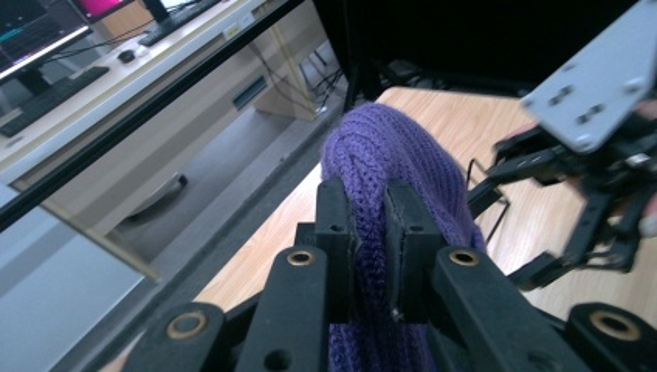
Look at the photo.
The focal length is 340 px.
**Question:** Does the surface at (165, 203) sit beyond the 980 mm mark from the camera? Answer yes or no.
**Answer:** yes

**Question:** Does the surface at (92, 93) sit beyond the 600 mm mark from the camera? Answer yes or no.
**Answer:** yes

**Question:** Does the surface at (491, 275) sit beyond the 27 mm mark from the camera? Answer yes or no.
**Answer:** yes

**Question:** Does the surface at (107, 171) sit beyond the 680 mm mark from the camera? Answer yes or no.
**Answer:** yes

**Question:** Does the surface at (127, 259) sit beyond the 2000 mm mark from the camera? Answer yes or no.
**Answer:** no

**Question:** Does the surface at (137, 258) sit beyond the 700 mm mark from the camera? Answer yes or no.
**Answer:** yes

